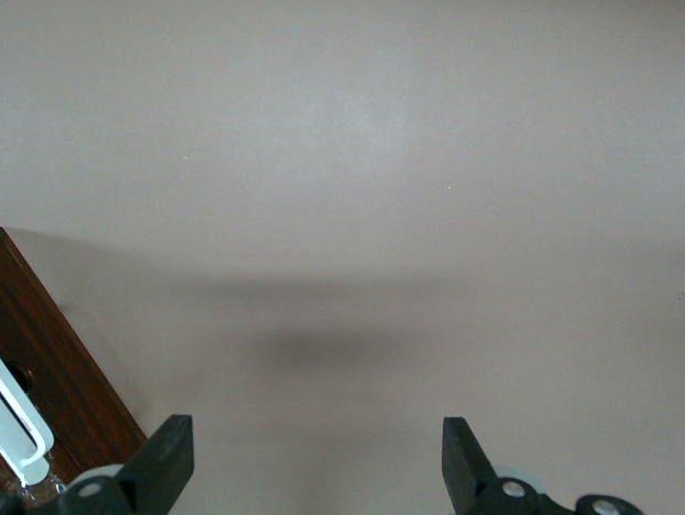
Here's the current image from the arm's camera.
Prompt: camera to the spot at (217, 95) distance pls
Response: ~51.5 centimetres

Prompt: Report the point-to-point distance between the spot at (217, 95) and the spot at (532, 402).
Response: ~59.3 centimetres

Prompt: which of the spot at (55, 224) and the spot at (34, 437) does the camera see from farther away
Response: the spot at (55, 224)

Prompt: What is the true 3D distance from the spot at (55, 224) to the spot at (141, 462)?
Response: ~53.9 centimetres

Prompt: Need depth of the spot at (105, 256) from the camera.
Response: ~55.2 centimetres

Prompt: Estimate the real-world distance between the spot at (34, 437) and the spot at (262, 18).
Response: ~50.5 centimetres

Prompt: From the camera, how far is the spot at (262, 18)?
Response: ~49.9 centimetres

